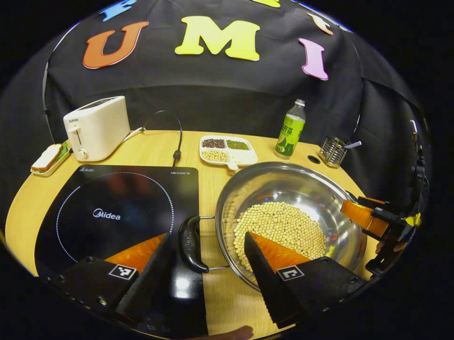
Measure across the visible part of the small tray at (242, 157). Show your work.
Physical span ≈ 16.2 cm
Edge pixels: (199, 150), (256, 154)
Apparent span = sqrt((256 - 199)^2 + (154 - 150)^2) = 57 px
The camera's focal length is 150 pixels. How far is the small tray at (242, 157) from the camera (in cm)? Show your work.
Distance from the camera = focal length * physical span / apparent span = 150 * 16.2 / 57 = 42.6 cm
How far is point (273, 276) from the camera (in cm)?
6.7
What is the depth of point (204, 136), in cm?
46.7
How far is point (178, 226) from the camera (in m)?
0.18
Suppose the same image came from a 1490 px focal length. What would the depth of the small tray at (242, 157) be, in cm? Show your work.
Distance from the camera = focal length * physical span / apparent span = 1490 * 16.2 / 57 = 423.5 cm
